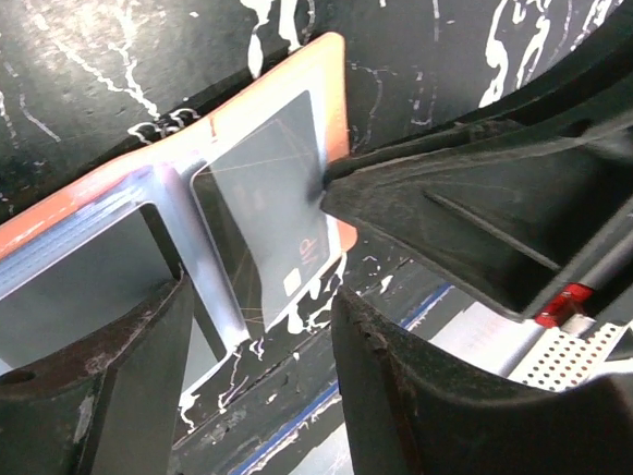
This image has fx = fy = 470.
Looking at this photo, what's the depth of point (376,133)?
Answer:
From where the picture was taken, point (376,133) is about 206 millimeters away.
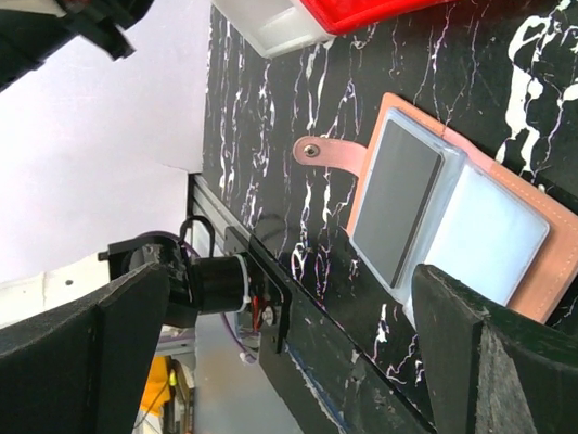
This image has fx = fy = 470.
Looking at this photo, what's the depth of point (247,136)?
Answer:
From where the picture was taken, point (247,136) is about 543 millimeters away.
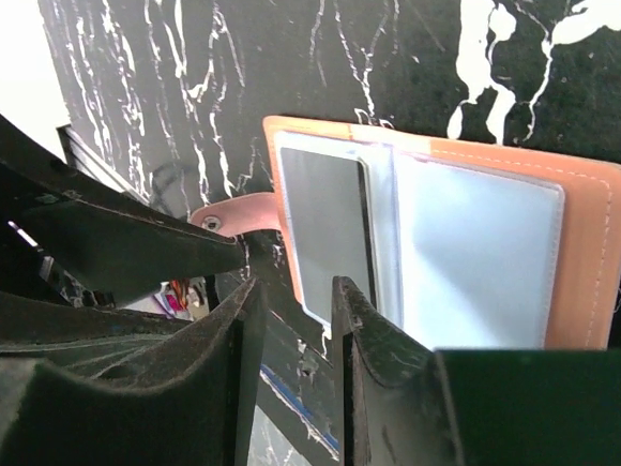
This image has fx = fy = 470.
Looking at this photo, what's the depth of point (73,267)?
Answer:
From where the picture was taken, point (73,267) is about 197 millimeters away.
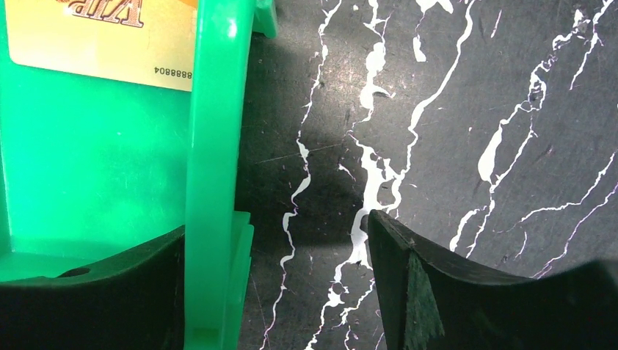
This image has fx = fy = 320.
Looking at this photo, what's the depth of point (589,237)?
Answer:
From where the picture was taken, point (589,237) is about 173 millimeters away.
